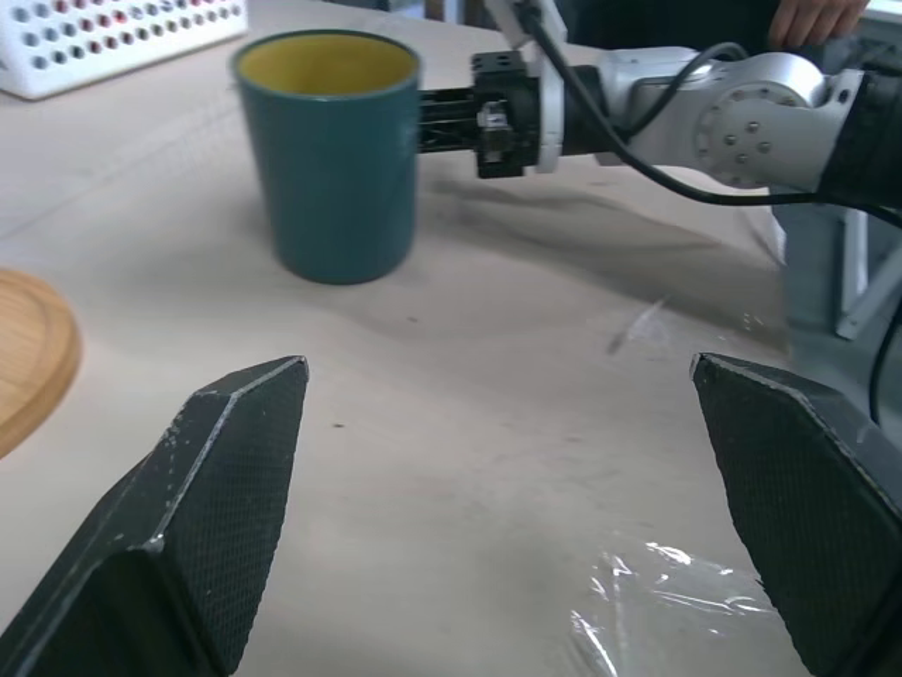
Estimate depth: the mug seen at x=333, y=157. In cm, please. Round it. Tell me briefly. Answer: The mug seen at x=333, y=157 sits about 23 cm away.
how long is the thing, the mug seen at x=333, y=157
In cm, please. Round it. Tell me briefly. Answer: Estimated 12 cm.
What's the minimum gripper opening that fits around the mug seen at x=333, y=157, in cm? Round it. Tell me briefly. Answer: Best guess: 7 cm.
